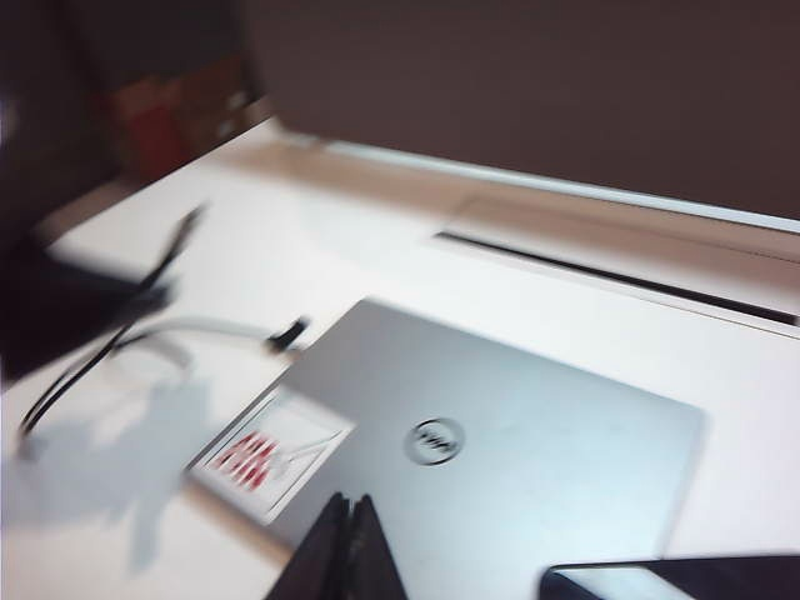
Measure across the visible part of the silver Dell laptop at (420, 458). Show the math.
Real size ≈ 32.0 cm
Edge pixels: (253, 403), (665, 540)
Size in the image = √((665 - 253)² + (540 - 403)²) = 434 px
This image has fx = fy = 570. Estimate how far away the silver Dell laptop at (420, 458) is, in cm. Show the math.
Distance from the camera = focal length × real size / size in the image = 570 × 32.0 / 434 = 42.0 cm
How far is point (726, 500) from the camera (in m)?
0.372
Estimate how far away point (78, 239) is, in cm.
80.5
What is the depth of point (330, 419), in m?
0.453
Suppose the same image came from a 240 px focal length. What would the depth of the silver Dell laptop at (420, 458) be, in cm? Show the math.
Distance from the camera = focal length × real size / size in the image = 240 × 32.0 / 434 = 17.7 cm
